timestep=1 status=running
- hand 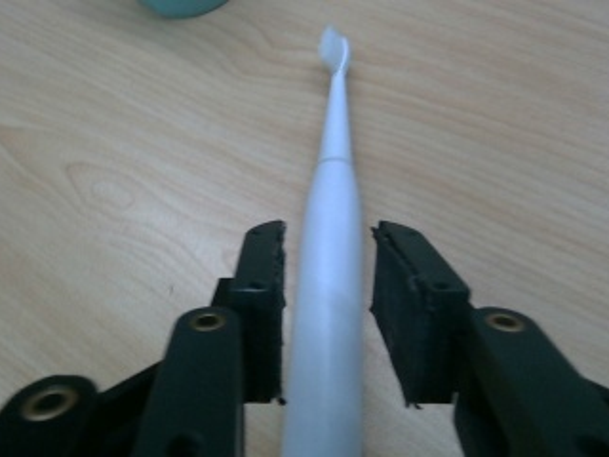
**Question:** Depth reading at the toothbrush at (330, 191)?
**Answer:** Relative to the camera, the toothbrush at (330, 191) sits at a depth of 16.2 cm.

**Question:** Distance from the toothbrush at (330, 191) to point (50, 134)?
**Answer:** Going straight from point (50, 134) to the toothbrush at (330, 191) covers 15.6 cm.

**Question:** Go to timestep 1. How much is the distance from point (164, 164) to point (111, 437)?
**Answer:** Measured point to point, point (164, 164) and point (111, 437) are 15.7 cm apart.

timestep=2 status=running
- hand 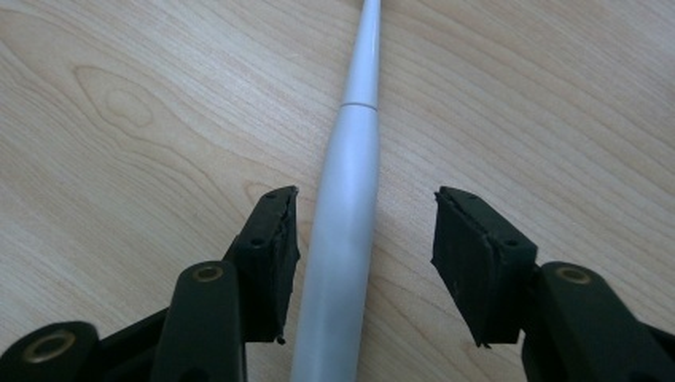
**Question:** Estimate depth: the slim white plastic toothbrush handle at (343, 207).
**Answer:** From where the picture was taken, the slim white plastic toothbrush handle at (343, 207) is about 13.2 cm away.

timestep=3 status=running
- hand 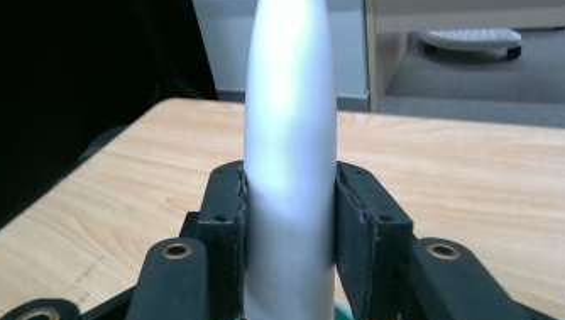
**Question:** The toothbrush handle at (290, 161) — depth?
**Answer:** The toothbrush handle at (290, 161) is at a depth of 8.9 cm.

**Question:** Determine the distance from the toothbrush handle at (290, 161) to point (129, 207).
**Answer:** The actual distance between the toothbrush handle at (290, 161) and point (129, 207) is close to 31.0 cm.

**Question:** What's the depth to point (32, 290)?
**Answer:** The distance between the lens and point (32, 290) is 29.0 cm.

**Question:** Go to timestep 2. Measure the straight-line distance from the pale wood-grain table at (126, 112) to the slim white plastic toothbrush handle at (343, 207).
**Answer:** The pale wood-grain table at (126, 112) and the slim white plastic toothbrush handle at (343, 207) sit about 11.0 cm from each other.

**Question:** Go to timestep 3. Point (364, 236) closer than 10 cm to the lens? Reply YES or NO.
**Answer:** YES

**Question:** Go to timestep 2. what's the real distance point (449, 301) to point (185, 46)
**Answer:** The distance of point (449, 301) from point (185, 46) is about 16.6 cm.

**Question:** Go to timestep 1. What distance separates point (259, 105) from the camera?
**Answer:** The distance from the camera to point (259, 105) is 21.2 cm.

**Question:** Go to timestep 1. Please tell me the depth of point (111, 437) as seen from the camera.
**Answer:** Point (111, 437) lies at roughly 5.9 cm from the camera.

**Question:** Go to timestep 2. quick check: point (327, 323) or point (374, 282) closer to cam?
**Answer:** Of the two, point (327, 323) and point (374, 282), the one nearest the camera is point (327, 323).

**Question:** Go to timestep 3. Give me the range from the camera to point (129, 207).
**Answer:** The distance from the camera to point (129, 207) is 35.4 cm.

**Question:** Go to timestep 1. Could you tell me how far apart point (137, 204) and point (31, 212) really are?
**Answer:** A straight line from point (137, 204) to point (31, 212) would be 5.2 cm long.

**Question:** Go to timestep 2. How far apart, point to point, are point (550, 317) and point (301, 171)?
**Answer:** Measured in 3D, the distance from point (550, 317) to point (301, 171) is 11.2 cm.

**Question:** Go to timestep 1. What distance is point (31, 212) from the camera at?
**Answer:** Point (31, 212) sits 19.1 cm from the camera.

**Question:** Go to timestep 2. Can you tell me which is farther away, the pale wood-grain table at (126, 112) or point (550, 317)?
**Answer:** Seen from the camera, of the pale wood-grain table at (126, 112) and point (550, 317) the further one is the pale wood-grain table at (126, 112).

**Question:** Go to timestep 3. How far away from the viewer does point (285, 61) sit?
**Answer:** Judging by eye, point (285, 61) is 9.0 cm from the camera.

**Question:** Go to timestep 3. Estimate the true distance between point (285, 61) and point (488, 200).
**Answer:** Straight-line distance, point (285, 61) to point (488, 200): 25.6 cm.

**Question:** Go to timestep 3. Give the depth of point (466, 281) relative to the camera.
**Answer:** The depth of point (466, 281) is 6.2 cm.

